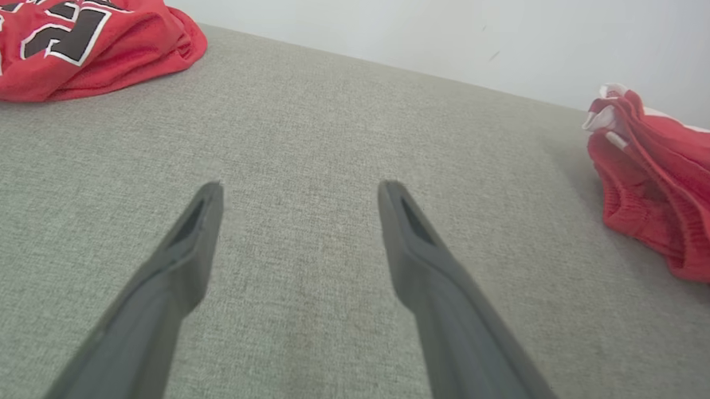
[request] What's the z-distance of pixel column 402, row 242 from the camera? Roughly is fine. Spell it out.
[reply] three inches
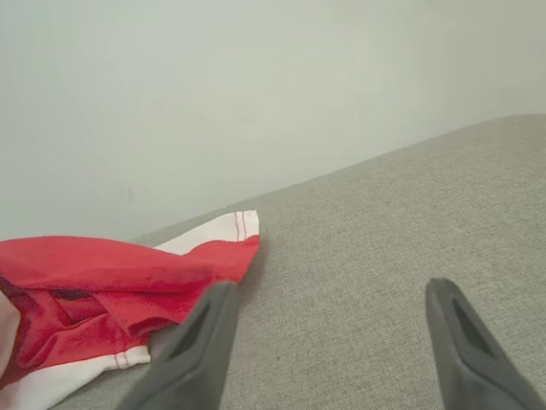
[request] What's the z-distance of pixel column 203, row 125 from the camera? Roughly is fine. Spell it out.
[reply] twenty-five inches
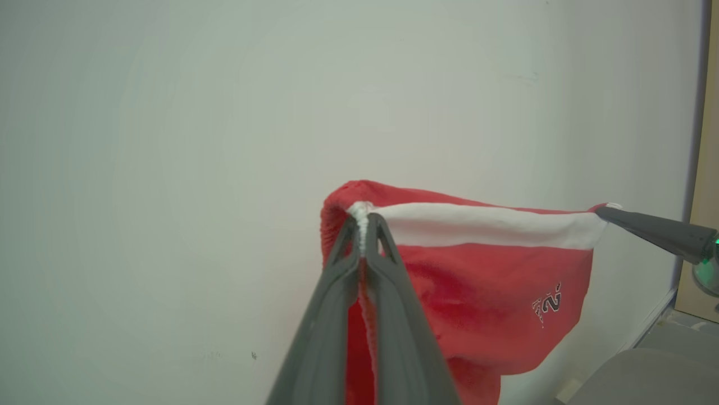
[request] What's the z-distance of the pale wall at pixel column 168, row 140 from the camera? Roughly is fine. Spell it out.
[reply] nine inches
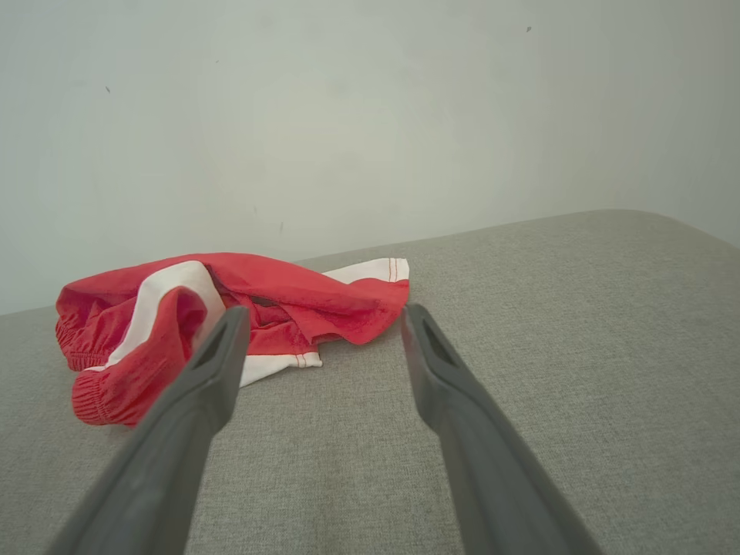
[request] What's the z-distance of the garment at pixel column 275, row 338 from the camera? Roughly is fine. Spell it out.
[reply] eleven inches
